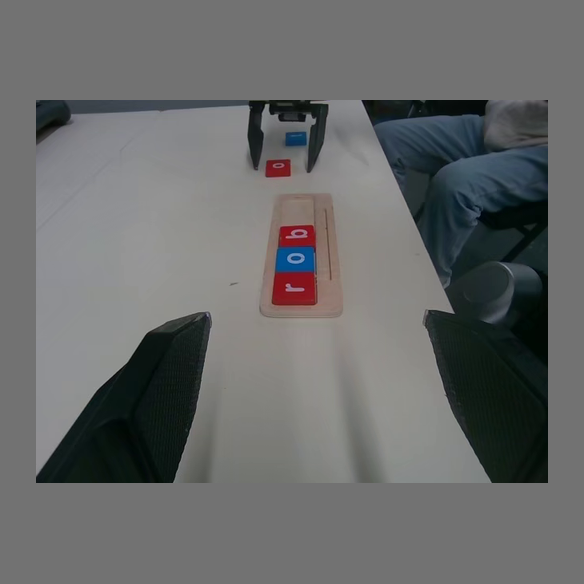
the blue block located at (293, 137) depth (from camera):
41.1 cm
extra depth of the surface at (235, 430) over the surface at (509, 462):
9.6 cm
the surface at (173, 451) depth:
7.2 cm
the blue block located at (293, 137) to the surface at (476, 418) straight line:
41.1 cm
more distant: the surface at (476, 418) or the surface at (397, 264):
the surface at (397, 264)
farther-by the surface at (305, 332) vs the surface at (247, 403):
3.3 cm
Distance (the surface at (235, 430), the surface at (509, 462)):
12.7 cm
